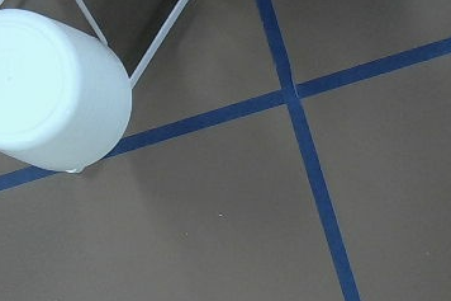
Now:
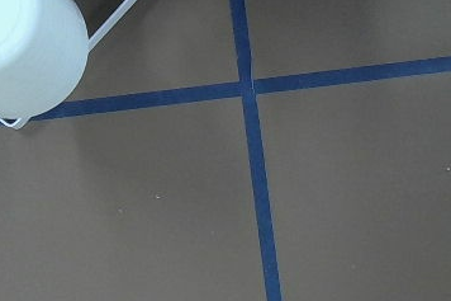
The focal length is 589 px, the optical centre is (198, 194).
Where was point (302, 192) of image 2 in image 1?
[362, 187]
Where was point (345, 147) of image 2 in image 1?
[399, 135]
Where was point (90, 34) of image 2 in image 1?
[130, 73]
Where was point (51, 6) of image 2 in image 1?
[91, 67]
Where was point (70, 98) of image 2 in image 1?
[121, 138]
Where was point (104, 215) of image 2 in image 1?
[172, 240]
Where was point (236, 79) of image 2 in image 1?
[278, 87]
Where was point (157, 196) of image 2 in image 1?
[220, 214]
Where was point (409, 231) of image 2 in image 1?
out of view
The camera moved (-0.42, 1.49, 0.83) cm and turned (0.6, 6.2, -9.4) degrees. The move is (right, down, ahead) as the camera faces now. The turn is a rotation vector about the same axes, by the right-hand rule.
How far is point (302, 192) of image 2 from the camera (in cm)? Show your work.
Match in image 1: (362, 187)
Lens distortion: small
Corrected for the turn = (362, 187) rotated by (-0.6, -6.2, 9.4) degrees = (294, 214)
Disparity in y = 214 - 192 = 22 px
Pixels from centre = 214 - 194 = 20 px
Depth = (focal length * move down - pixels from centre * move ahead) / disparity = (589 * 1.49 - 20 * 0.83) / 22 = (877.61 - 16.6) / 22 = 861.01 / 22 = 39.1 cm
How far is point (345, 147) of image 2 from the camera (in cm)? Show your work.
Match in image 1: (399, 135)
Lens distortion: small
Corrected for the turn = (399, 135) rotated by (-0.6, -6.2, 9.4) degrees = (336, 170)
Disparity in y = 170 - 147 = 23 px
Pixels from centre = 170 - 194 = -24 px
Depth = (focal length * move down - pixels from centre * move ahead) / disparity = (589 * 1.49 - (-24) * 0.83) / 23 = (877.61 - (-19.92)) / 23 = 897.53 / 23 = 39.0 cm
